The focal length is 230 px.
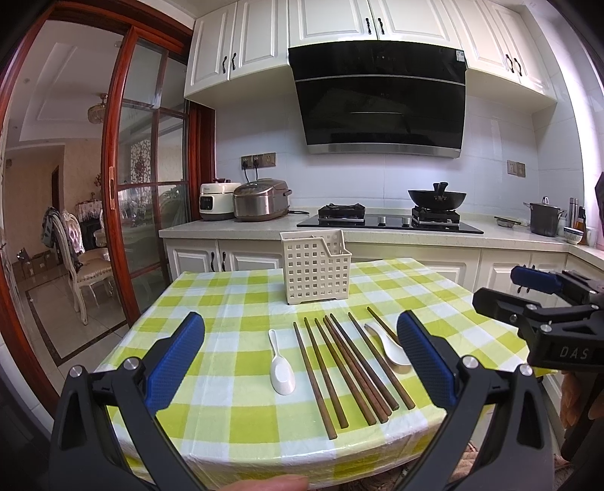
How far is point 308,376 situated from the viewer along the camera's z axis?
28.9cm

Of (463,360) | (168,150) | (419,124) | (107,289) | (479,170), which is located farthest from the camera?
(107,289)

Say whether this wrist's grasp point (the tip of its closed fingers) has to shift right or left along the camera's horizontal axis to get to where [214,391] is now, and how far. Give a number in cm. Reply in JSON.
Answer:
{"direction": "left", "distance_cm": 11.6}

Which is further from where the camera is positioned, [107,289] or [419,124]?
[107,289]

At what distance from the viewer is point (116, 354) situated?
28.5 cm

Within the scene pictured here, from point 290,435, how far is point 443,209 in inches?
40.33

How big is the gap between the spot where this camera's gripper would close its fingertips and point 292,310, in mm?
362

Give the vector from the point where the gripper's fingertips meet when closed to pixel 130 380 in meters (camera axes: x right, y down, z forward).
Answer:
(-0.059, 0.011, -0.076)

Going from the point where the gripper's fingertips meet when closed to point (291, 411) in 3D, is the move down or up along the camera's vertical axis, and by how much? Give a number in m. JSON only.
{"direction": "down", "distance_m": 0.161}

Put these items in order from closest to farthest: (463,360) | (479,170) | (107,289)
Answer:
(463,360)
(479,170)
(107,289)

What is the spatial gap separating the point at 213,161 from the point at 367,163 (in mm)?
1075

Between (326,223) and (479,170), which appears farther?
(479,170)

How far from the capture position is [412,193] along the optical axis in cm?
99.7

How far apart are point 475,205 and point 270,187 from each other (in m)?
1.244

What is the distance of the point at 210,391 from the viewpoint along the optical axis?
0.835 ft

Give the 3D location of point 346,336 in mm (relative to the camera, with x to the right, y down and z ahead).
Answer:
(78, 150, 375)

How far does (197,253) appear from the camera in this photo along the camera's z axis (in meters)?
1.072

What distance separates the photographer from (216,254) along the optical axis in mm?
1035

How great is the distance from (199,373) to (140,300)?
1.160m

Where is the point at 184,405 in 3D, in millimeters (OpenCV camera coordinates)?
(-150, 202, 221)

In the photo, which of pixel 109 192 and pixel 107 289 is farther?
pixel 107 289

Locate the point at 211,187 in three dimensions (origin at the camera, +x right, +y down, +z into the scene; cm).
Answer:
(-51.8, -35.5, 125.5)

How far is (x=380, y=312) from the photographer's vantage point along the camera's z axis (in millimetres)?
451

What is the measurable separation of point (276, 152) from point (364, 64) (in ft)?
2.594

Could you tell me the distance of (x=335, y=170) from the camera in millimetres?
1347

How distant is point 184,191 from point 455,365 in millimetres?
1755

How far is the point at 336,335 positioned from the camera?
37.9 cm
